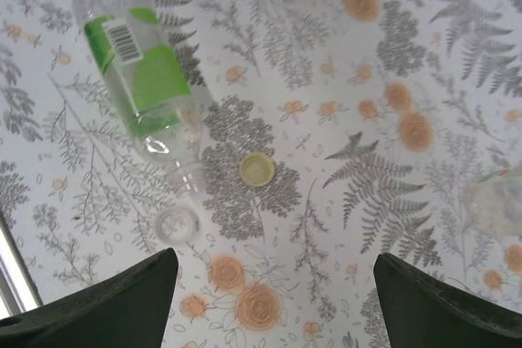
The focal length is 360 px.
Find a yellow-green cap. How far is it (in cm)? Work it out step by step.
Location: (256, 169)
Edge pixels: (238, 169), (274, 169)
Span in pixels = 274 - 238 = 36 px
Physical span ≈ 3.2 cm
Distance from the camera = focal length · physical span / span in pixels = 360 · 3.2 / 36 = 32.0 cm
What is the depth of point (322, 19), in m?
0.358
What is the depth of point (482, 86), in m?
0.397
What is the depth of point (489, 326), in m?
0.074
